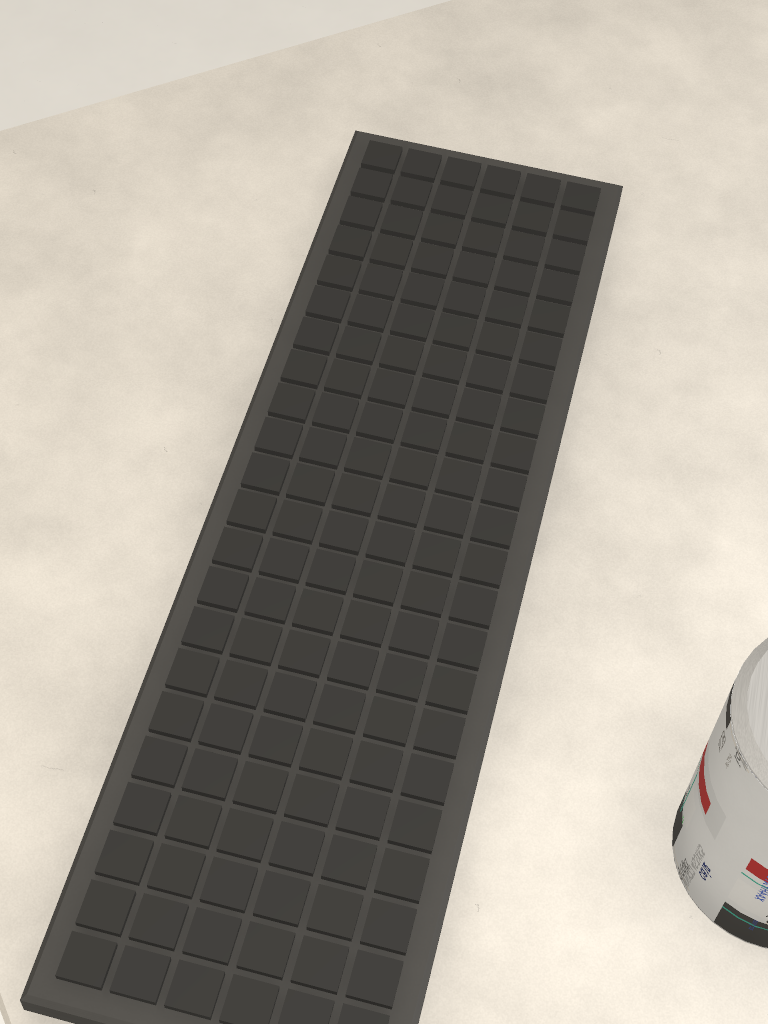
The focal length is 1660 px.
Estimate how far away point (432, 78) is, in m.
0.83
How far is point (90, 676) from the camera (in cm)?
63.7
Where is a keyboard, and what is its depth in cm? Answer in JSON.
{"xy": [342, 615], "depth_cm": 64.0}
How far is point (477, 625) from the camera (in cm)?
63.9
